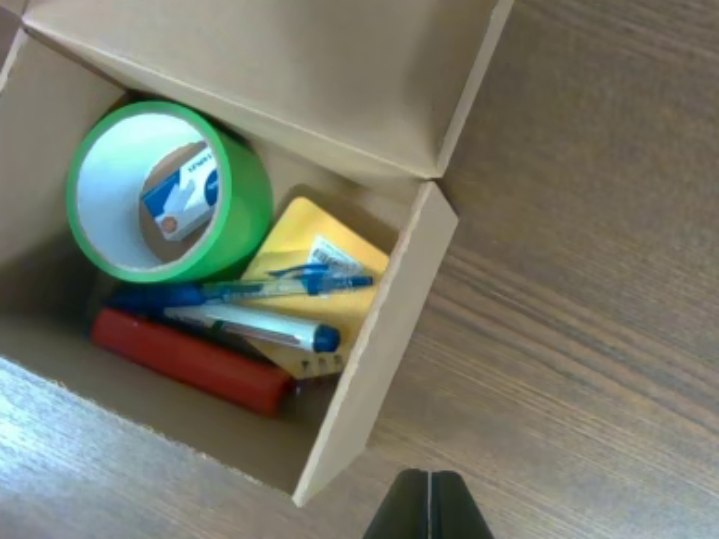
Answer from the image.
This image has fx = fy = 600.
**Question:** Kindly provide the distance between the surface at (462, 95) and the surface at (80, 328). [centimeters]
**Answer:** approx 24.5 cm

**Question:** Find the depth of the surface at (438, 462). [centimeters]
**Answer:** 31.4 cm, roughly.

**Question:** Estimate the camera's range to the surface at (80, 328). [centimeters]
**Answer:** Roughly 34.3 cm from the viewpoint.

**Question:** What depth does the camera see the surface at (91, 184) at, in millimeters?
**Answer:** Looks like 325 mm.

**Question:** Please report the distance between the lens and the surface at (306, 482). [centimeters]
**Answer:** I'd say 22.8 cm.

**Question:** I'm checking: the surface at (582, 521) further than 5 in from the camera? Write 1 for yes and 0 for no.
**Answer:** 1

